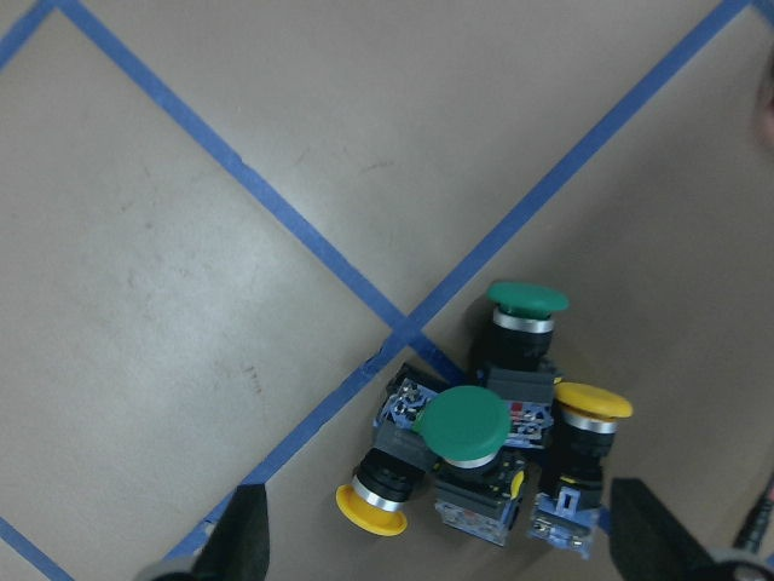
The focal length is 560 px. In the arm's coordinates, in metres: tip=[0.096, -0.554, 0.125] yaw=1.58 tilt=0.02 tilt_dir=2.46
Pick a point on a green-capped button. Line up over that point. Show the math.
Green-capped button: at (520, 299)
Going straight down, the gripper lands at: (414, 388)
Gap right in the picture ≈ 0.048 m
Gap up in the picture ≈ 0.043 m
Picture right, in the arm's axes = (cos(yaw), sin(yaw)) = (cos(1.58), sin(1.58)) = (-0.009, 1.000)
Picture up, in the arm's axes = (-sin(yaw), cos(yaw)) = (-1.000, -0.009)
Move = gap right × picture right + gap up × picture up = 0.048 × (-0.009, 1.000) + 0.043 × (-1.000, -0.009) = (-0.043, 0.048) m
New position = tip + move = (0.096, -0.554) + (-0.043, 0.048) = (0.053, -0.506) m
Length of the move = √((-0.043)² + 0.048²) = 0.064 m
Lined up to begin with (within 0.02 m)? 0.064 ≥ 0.02, so no
